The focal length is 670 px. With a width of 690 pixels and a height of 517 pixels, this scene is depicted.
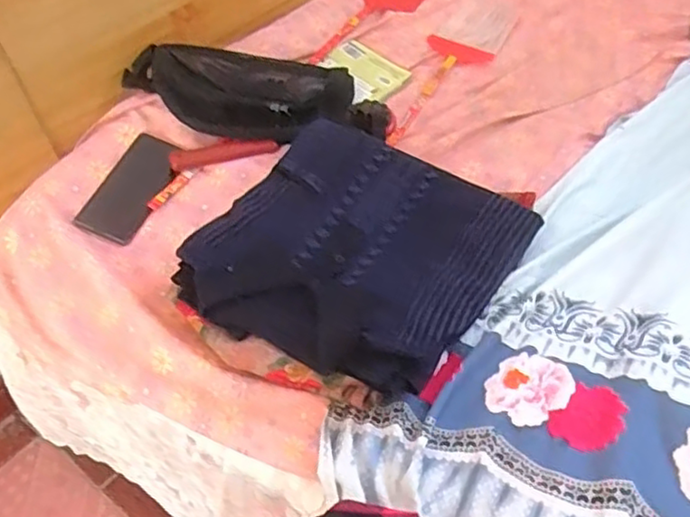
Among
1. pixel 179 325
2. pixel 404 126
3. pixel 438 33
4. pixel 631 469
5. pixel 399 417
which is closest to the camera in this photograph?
pixel 631 469

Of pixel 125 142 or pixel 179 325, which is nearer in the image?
pixel 179 325

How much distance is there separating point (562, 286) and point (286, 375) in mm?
326

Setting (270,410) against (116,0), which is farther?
(116,0)

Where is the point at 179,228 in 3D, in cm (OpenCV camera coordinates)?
(-20.6, -3.8, 83.9)

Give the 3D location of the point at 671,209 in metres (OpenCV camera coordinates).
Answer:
(0.397, -0.060, 0.808)

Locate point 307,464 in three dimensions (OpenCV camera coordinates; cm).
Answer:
(-3.7, 20.2, 65.9)

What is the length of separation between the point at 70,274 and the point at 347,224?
0.335 m

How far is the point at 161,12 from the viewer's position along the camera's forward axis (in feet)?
3.009

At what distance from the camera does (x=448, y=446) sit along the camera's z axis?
2.103ft

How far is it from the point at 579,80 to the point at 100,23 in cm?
69.8

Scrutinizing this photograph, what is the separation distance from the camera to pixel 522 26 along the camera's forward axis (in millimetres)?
1105

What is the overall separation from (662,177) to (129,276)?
2.222 ft

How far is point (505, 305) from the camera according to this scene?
74.4cm

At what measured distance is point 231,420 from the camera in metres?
0.691

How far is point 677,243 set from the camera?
76.8cm

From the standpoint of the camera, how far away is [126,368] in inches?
29.18

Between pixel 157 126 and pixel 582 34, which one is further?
pixel 582 34

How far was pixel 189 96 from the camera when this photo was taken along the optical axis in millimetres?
883

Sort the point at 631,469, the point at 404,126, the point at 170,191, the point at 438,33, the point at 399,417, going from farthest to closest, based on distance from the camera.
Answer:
the point at 438,33, the point at 404,126, the point at 170,191, the point at 399,417, the point at 631,469

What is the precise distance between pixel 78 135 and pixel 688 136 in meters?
0.828

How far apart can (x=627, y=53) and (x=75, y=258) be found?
883 millimetres

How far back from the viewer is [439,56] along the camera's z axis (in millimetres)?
1067
